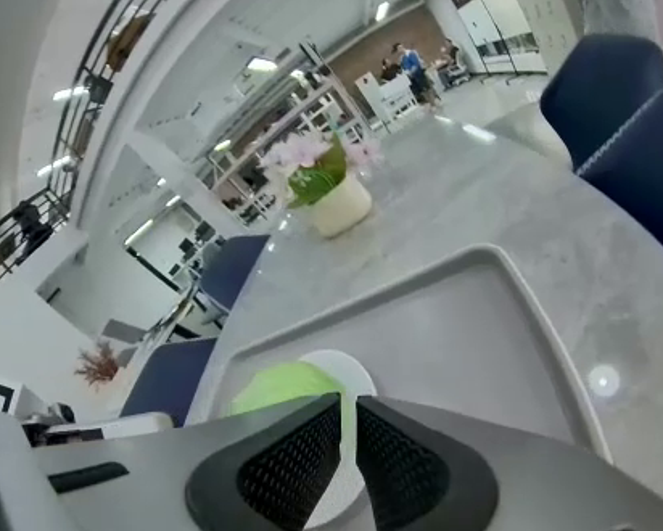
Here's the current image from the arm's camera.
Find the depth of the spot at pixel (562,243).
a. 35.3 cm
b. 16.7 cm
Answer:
b
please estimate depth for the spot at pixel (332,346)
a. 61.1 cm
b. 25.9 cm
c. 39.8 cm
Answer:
b
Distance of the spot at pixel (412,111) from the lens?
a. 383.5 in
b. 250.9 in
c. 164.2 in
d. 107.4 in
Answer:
c
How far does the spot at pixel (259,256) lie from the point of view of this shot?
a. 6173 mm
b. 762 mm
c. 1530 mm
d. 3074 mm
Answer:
b
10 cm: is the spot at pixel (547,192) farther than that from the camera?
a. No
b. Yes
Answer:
b
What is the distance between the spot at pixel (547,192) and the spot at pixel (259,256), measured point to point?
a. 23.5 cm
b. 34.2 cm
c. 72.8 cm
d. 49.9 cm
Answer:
c
